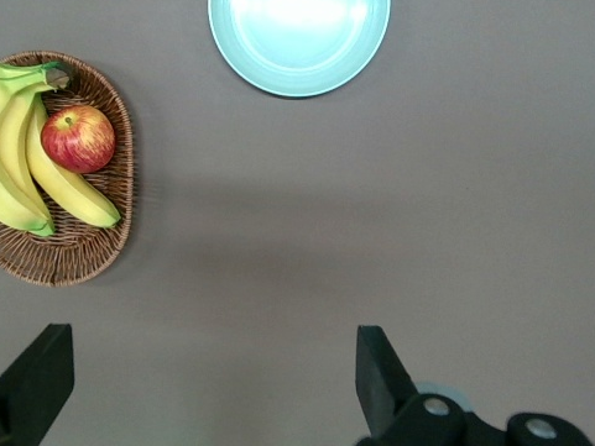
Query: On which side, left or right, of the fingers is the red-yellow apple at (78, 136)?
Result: left
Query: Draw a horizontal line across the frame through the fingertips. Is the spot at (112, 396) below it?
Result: yes
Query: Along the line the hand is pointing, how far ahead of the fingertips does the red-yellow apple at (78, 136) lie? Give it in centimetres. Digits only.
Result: 35.1
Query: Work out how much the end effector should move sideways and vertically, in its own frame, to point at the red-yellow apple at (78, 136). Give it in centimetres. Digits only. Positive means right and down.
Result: [-16.9, -5.1]
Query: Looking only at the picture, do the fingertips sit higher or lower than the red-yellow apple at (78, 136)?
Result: lower
